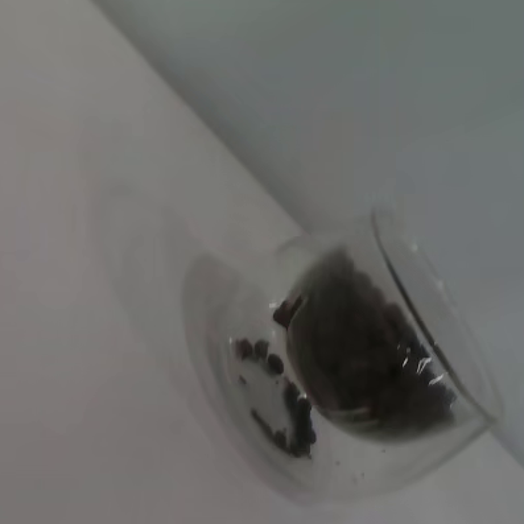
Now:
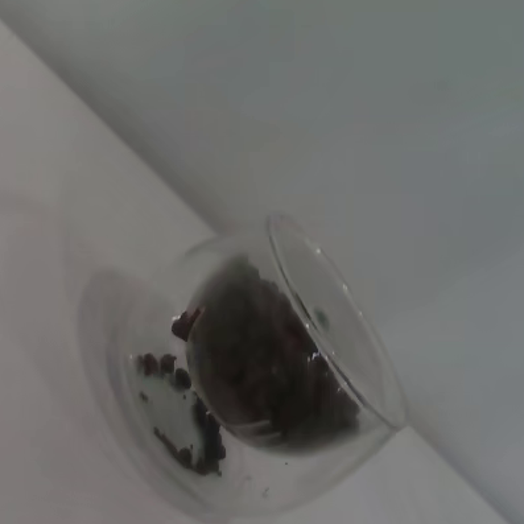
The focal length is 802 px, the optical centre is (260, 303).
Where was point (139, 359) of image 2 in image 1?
[236, 344]
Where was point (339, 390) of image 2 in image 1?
[436, 381]
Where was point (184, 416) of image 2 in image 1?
[276, 400]
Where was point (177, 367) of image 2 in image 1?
[270, 353]
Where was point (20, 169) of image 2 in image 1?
[127, 158]
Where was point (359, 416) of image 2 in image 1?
[453, 407]
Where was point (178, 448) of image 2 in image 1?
[274, 430]
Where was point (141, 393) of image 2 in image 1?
[240, 377]
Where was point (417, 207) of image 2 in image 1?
[501, 200]
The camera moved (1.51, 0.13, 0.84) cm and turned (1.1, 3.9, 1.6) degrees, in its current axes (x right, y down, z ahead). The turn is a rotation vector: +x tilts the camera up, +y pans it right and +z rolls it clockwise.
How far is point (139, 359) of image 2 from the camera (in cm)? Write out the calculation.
Match in image 1: (236, 344)
Lens distortion: small
Without the rotation = (236, 344) rotated by (-1.1, -3.9, -1.6) degrees = (182, 361)
Shift in x = 182 - 139 = 43 px
Pixels from centre = 182 - 260 = -78 px
Depth = (focal length * move right - pixels from centre * move ahead) / shift = (802 * 1.51 - (-78) * 0.84) / 43 = (1211.02 - (-65.52)) / 43 = 1276.54 / 43 = 29.7 cm
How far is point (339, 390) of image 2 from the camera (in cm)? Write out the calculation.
Match in image 1: (436, 381)
Lens distortion: small
Without the rotation = (436, 381) rotated by (-1.1, -3.9, -1.6) degrees = (382, 391)
Shift in x = 382 - 339 = 43 px
Pixels from centre = 382 - 260 = 122 px
Depth = (focal length * move right - pixels from centre * move ahead) / shift = (802 * 1.51 - 122 * 0.84) / 43 = (1211.02 - 102.48) / 43 = 1108.54 / 43 = 25.8 cm
